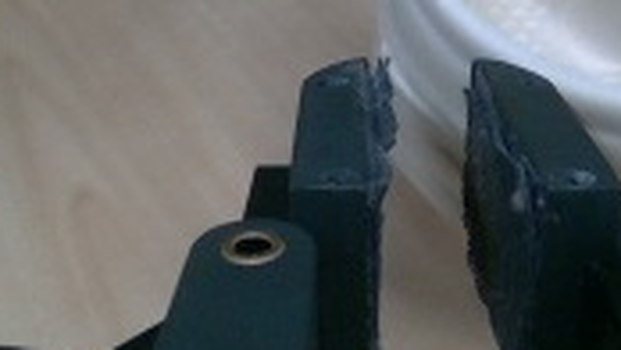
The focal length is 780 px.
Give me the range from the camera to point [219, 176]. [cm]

17.8 cm

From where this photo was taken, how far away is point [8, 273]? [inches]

6.7 in

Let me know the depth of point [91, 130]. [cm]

19.0 cm

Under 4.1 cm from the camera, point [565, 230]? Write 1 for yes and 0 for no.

0

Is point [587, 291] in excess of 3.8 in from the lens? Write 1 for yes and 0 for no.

0

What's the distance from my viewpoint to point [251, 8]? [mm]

206 mm

